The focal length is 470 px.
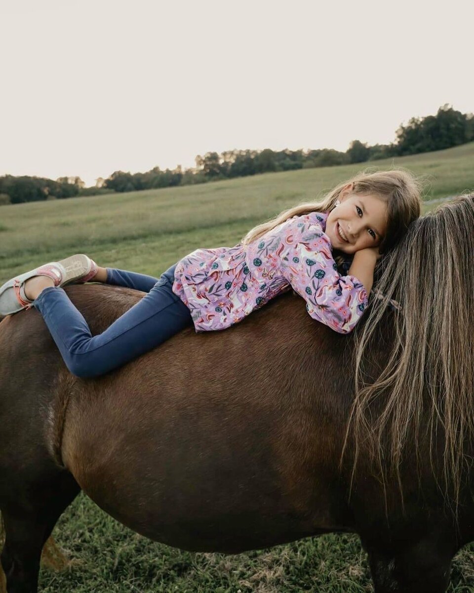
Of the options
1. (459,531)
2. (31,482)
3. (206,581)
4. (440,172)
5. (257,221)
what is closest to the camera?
(459,531)

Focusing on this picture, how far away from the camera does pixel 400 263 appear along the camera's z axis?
1.72 m

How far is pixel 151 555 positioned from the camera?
2764 millimetres

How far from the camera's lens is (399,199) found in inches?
68.9

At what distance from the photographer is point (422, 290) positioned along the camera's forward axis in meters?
1.66

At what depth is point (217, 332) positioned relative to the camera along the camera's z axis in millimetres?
1770

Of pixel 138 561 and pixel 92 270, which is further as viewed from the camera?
pixel 138 561

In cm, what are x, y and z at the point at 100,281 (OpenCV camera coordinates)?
(-70, -7, 243)

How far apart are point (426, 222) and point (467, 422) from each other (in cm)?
73

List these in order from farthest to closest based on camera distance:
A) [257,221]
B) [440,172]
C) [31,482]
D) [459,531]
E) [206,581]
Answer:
[257,221] → [440,172] → [206,581] → [31,482] → [459,531]

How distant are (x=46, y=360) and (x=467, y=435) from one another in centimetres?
158

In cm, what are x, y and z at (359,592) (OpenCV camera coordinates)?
(61, 147, 236)

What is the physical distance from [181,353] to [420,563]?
3.52 ft

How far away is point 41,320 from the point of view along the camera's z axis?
201 cm

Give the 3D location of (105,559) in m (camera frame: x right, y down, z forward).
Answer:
(-0.77, 1.54, 2.78)

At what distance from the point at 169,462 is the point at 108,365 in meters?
0.42

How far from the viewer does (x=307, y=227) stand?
5.81ft

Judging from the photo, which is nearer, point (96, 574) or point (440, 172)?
point (96, 574)

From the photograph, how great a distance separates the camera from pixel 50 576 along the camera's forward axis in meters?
2.67

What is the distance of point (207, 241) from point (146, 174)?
51.5ft

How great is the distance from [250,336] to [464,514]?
0.91 meters

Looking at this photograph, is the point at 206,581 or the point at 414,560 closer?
the point at 414,560

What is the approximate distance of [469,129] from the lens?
12.9 m
